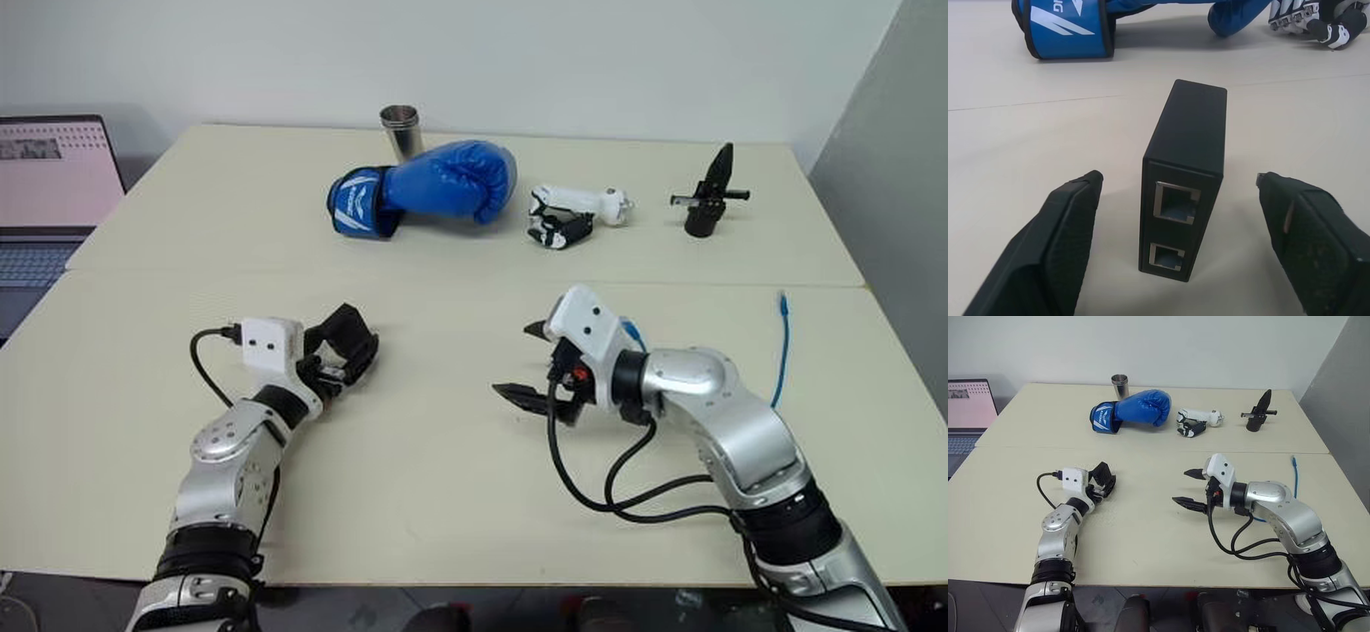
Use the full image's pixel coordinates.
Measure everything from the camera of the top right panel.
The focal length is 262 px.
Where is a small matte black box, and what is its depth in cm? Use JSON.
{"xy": [1185, 178], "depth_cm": 6.8}
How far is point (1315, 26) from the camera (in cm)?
26.7
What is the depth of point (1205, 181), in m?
0.067
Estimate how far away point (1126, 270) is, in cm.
9.5
